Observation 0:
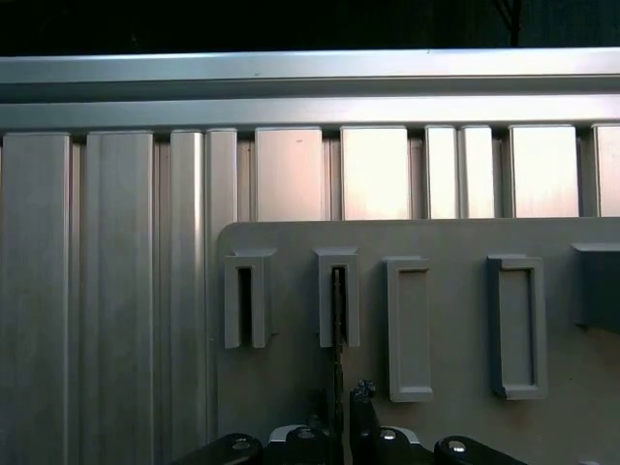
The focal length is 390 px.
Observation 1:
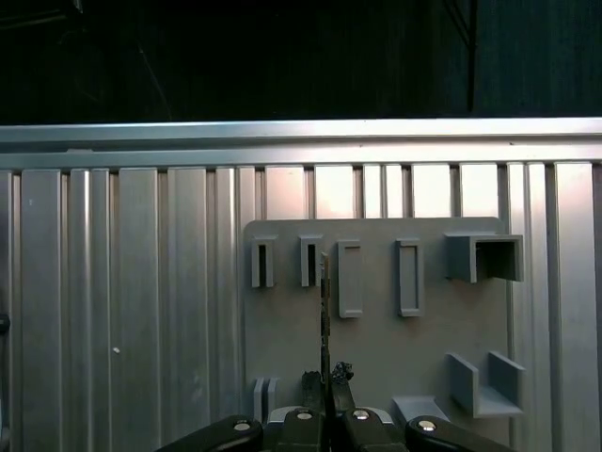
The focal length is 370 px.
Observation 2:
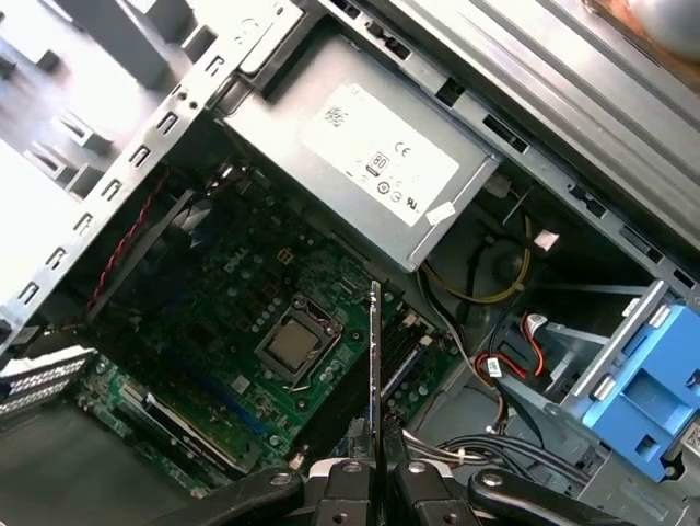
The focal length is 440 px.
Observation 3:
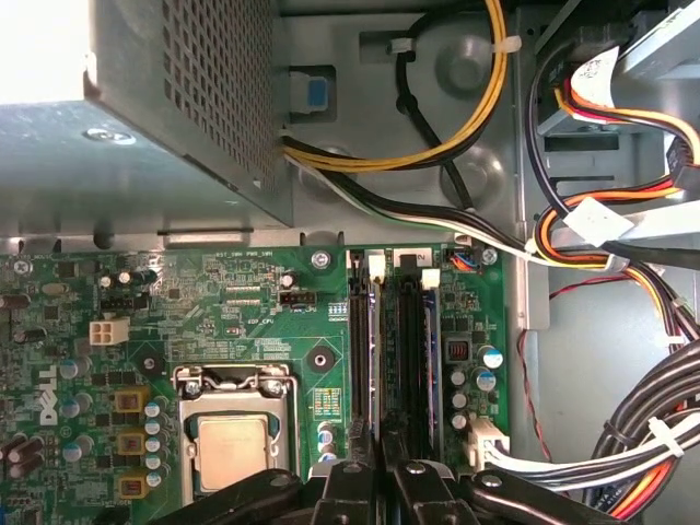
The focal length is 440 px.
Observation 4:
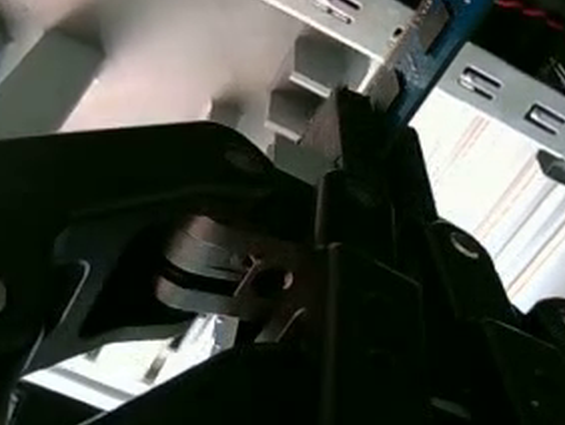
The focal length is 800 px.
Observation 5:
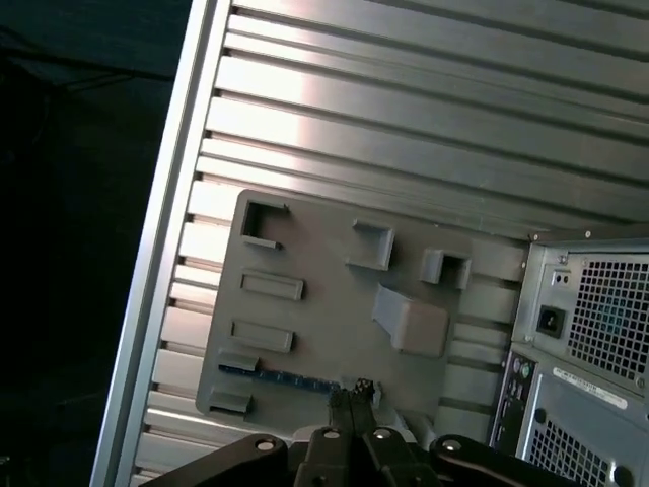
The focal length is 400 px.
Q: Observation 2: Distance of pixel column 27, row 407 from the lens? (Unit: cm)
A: 31.7 cm
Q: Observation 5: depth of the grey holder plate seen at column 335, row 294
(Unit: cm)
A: 36.4 cm
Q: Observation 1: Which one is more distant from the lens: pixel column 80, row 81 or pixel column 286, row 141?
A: pixel column 80, row 81
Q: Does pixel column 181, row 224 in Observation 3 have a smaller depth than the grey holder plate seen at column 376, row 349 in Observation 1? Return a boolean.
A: true
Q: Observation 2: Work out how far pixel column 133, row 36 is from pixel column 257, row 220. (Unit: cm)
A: 16.8 cm
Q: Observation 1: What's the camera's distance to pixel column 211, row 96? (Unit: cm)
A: 111.9 cm
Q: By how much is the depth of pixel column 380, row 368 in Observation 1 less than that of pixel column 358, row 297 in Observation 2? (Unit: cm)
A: 8.1 cm
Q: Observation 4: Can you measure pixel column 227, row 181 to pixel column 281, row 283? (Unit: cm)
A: 1.7 cm
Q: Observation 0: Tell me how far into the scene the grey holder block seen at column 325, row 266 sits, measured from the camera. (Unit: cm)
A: 14.9 cm
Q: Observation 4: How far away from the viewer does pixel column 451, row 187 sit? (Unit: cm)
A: 42.5 cm
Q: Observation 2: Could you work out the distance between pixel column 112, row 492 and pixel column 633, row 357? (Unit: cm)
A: 35.9 cm
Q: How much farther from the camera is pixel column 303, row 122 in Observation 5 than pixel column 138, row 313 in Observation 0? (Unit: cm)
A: 19.9 cm
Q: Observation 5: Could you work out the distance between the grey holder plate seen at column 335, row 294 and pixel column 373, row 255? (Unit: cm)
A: 5.0 cm
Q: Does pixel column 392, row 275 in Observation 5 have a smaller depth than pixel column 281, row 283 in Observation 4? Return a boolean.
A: false
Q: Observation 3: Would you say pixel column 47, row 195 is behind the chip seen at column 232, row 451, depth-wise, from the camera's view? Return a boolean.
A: false
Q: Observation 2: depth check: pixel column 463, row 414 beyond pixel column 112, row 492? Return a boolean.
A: true
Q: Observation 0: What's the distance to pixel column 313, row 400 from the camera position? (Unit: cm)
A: 15.3 cm
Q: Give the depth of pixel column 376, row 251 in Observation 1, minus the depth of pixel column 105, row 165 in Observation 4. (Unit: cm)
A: 19.0 cm
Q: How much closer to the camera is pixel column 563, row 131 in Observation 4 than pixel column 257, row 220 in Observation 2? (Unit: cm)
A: 15.5 cm
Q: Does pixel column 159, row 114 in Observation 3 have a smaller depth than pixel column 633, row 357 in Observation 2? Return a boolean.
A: true
